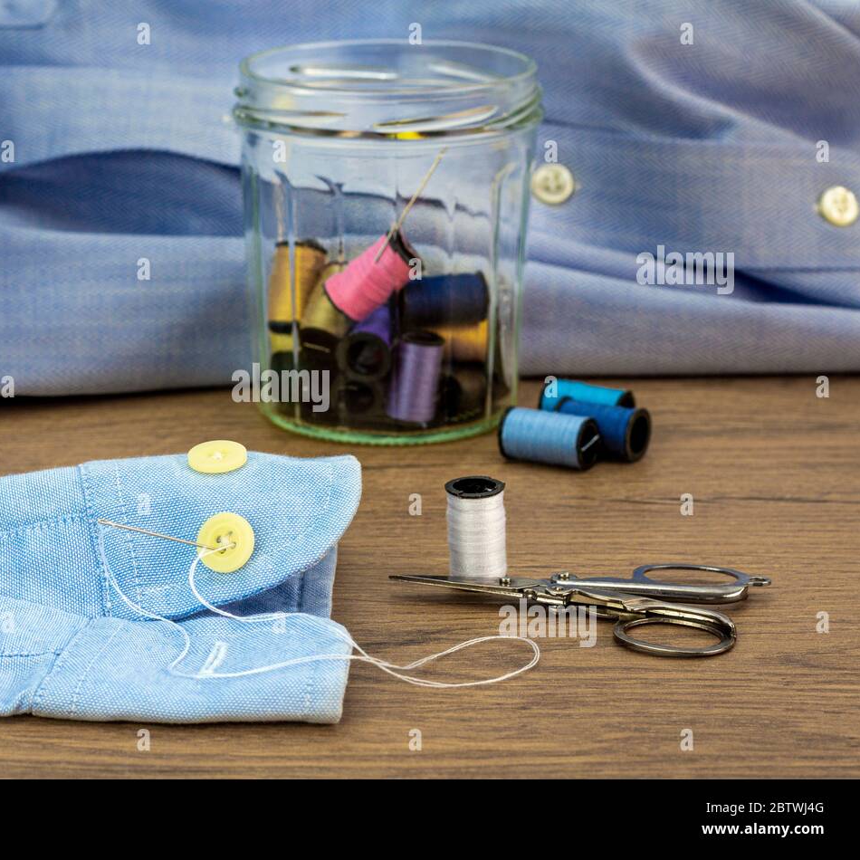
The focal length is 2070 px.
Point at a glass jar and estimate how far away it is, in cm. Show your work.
Pixel: (387, 234)
Endpoints: (383, 443), (390, 40)
Apparent size = √((390 − 383)² + (443 − 40)²) = 403 px
Physical size ≈ 11.0 cm
Distance from the camera = focal length × physical size / apparent size = 2070 × 11.0 / 403 = 56.5 cm
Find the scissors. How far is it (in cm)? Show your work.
Pixel: (628, 603)
Endpoints: (391, 578), (769, 581)
Apparent size = √((769 − 391)² + (581 − 578)²) = 378 px
Physical size ≈ 8.3 cm
Distance from the camera = focal length × physical size / apparent size = 2070 × 8.3 / 378 = 45.5 cm
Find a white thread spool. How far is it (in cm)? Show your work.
Pixel: (476, 527)
Endpoints: (475, 475), (477, 578)
Apparent size = √((477 − 475)² + (578 − 475)²) = 103 px
Physical size ≈ 2.3 cm
Distance from the camera = focal length × physical size / apparent size = 2070 × 2.3 / 103 = 46.2 cm
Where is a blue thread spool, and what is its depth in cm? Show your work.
Pixel: (585, 395)
Endpoints: (539, 395), (635, 397)
Apparent size = √((635 − 539)² + (397 − 395)²) = 96 px
Physical size ≈ 2.6 cm
Distance from the camera = focal length × physical size / apparent size = 2070 × 2.6 / 96 = 56.1 cm
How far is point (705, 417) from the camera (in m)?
0.58
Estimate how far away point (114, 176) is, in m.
0.63
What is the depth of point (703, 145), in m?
0.62
